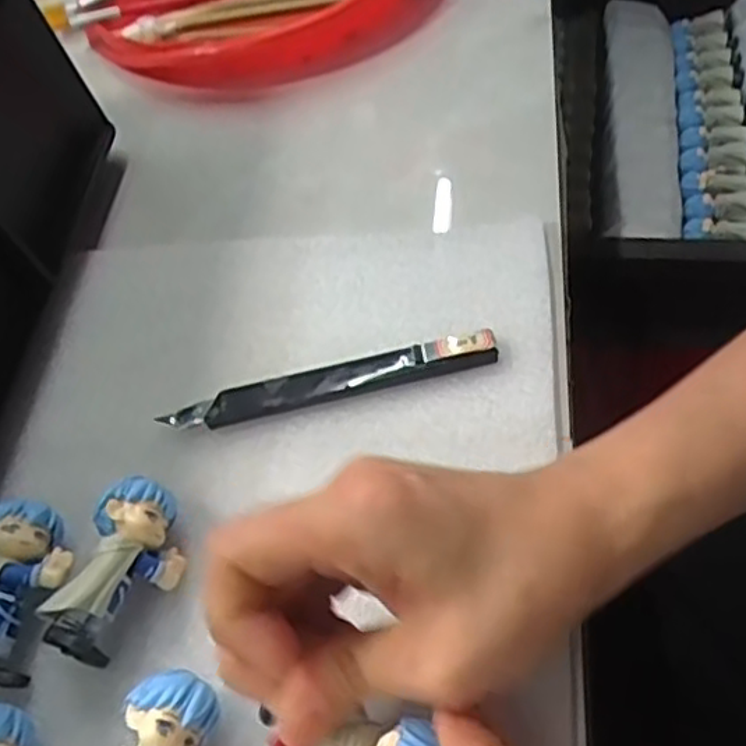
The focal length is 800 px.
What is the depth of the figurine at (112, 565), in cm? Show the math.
Edges: (167, 490), (72, 658)
True size ≈ 6.8 cm
Size in pixels = sqrt((167 - 72)^2 + (658 - 490)^2) = 193 px
Depth = focal length * true size / size in pixels = 800 * 6.8 / 193 = 28.2 cm
